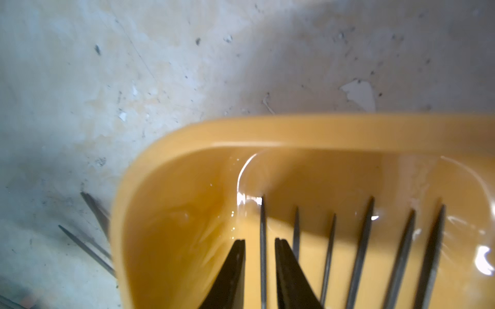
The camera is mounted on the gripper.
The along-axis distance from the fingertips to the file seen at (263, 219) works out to 19 millimetres.
